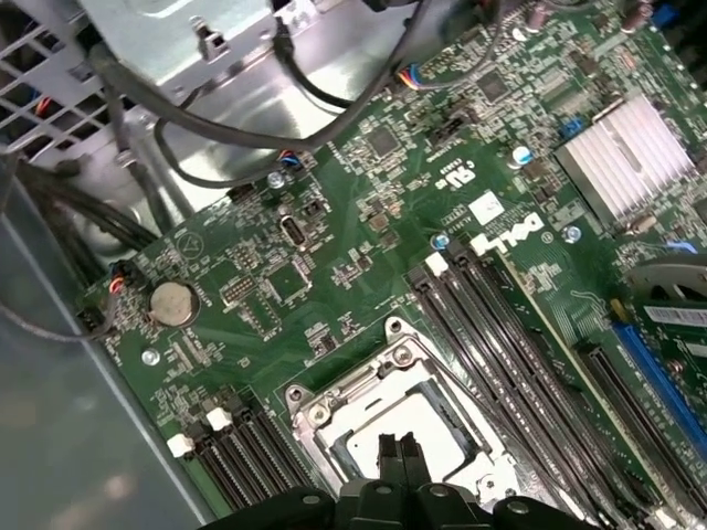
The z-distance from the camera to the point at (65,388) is seventeen centimetres.
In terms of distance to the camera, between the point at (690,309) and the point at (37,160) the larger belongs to the point at (37,160).
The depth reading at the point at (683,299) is fifteen centimetres.
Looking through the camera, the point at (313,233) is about twenty centimetres away.
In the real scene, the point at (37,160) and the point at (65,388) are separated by eleven centimetres, point to point.
